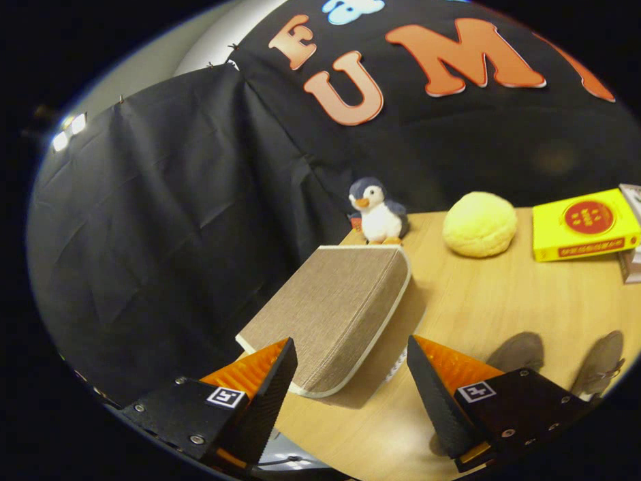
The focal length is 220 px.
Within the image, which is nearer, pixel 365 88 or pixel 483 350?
pixel 483 350

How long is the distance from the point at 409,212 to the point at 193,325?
1.103 meters

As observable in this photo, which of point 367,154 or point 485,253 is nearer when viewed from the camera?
point 485,253

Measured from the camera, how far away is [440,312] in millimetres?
359

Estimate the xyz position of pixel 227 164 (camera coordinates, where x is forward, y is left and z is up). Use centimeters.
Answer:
(91.0, 43.2, 39.6)

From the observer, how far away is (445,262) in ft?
1.529

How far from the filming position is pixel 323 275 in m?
0.373

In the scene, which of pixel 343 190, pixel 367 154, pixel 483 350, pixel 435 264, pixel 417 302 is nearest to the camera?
pixel 483 350

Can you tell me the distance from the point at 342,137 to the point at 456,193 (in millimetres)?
508

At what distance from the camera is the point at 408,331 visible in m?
0.354

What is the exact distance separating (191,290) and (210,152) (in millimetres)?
706

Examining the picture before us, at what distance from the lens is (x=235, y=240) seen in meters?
0.952

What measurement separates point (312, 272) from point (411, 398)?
30.2 cm

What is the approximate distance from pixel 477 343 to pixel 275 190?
3.355 ft

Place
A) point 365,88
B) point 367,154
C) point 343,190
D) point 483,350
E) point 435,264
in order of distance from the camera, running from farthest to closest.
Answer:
point 343,190, point 367,154, point 365,88, point 435,264, point 483,350

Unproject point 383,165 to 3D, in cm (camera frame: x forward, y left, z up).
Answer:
(78.7, -23.3, 33.0)

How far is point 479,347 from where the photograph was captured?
0.249 m

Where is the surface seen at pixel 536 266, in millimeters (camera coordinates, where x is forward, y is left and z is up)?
(286, -426, -55)

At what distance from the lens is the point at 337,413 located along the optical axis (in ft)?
0.943

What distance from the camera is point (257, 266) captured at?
39.71 inches

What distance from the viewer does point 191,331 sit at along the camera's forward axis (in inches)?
32.25

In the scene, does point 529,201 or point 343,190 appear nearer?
point 529,201

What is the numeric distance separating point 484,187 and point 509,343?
54.7cm
